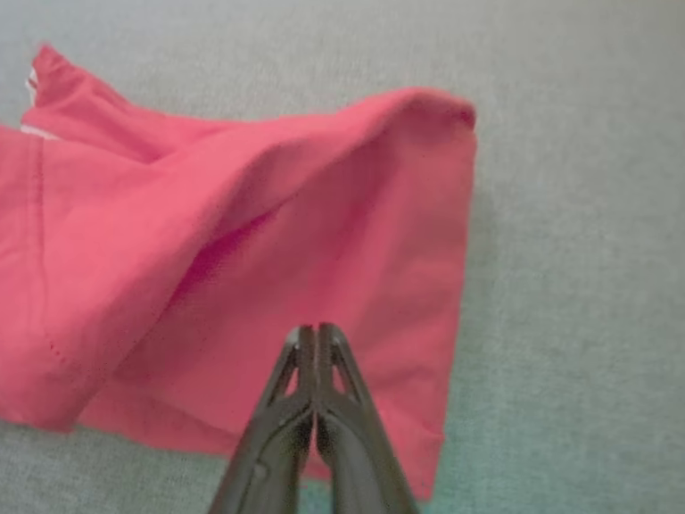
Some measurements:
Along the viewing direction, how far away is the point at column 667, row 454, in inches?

6.0 in

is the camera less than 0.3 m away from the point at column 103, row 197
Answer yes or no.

yes

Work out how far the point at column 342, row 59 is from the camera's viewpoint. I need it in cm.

27.9 cm

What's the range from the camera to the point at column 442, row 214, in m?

0.174 m

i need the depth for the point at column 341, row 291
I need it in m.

0.161 m

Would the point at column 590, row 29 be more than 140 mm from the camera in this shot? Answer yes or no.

yes

